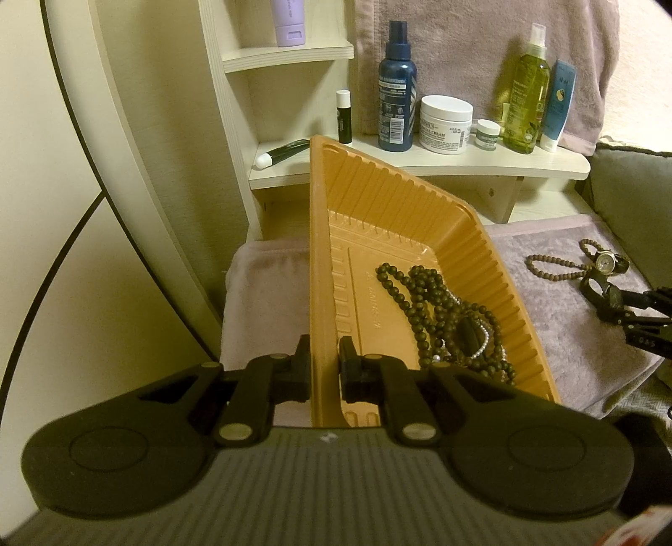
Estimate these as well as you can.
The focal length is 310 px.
[request] I'd like the distance from the camera to the tray at pixel 419,202.
[a] 322 millimetres
[b] 164 millimetres
[c] 84 millimetres
[d] 631 millimetres
[reply] [a]
[request] depth from camera for the surface at 504,392
[a] 67 millimetres
[b] 131 millimetres
[reply] [a]
[request] Tell me by how much the surface at 271,158 is farther from the camera than the surface at 489,315.
[a] 36 millimetres
[b] 116 millimetres
[c] 78 millimetres
[d] 53 millimetres
[reply] [c]
[request] I want to know how far the surface at 278,63 is from the camera.
[a] 110 millimetres
[b] 51 millimetres
[c] 235 millimetres
[d] 24 millimetres
[reply] [c]
[request] What's the range from the camera to the surface at 169,251?
[a] 1001 millimetres
[b] 462 millimetres
[c] 98 millimetres
[d] 213 millimetres
[reply] [b]
[request] Along the optical axis, what's the offset from the surface at 279,18 to the surface at 121,185?
[a] 285 millimetres
[b] 89 millimetres
[c] 193 millimetres
[d] 131 millimetres
[reply] [d]
[request] The surface at 504,392 to the tray at pixel 419,202, how far?
[a] 35 millimetres
[b] 280 millimetres
[c] 140 millimetres
[d] 70 millimetres
[reply] [b]
